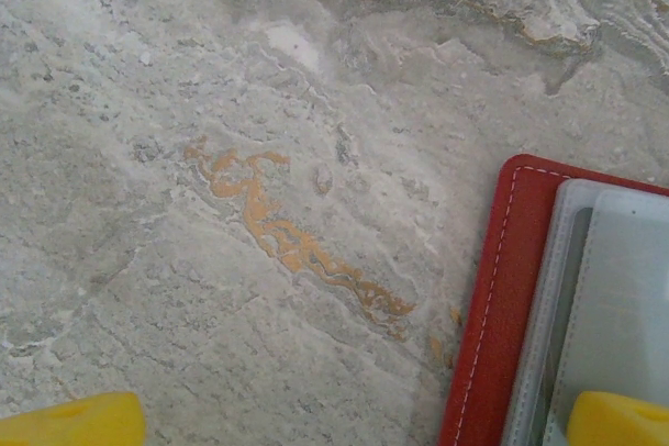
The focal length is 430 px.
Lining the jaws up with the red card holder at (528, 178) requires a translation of 4.3 centimetres to the right and 4.3 centimetres up.
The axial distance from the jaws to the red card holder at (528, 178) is 3.7 centimetres.
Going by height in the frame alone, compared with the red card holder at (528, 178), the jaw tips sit lower.
